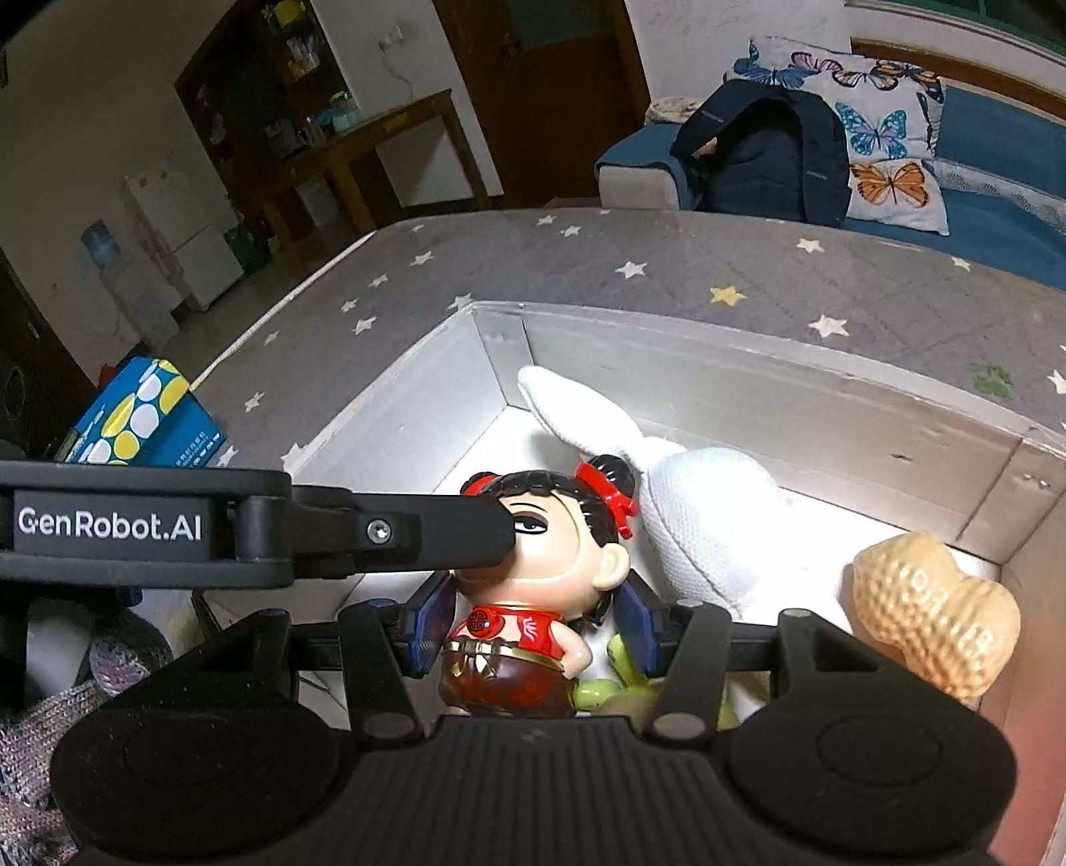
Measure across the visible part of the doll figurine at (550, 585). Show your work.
Real span ~ 4.2 cm
Endpoints: (456, 575), (607, 592)
Span in pixels = sqrt((607 - 456)**2 + (592 - 575)**2) = 152 px
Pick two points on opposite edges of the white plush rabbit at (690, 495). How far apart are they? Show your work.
Real span ~ 4.0 cm
Endpoints: (647, 530), (744, 454)
Span in pixels = sqrt((744 - 647)**2 + (530 - 454)**2) = 123 px
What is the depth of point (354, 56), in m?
1.807
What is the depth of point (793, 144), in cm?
79.6
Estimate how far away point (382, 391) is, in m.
0.207
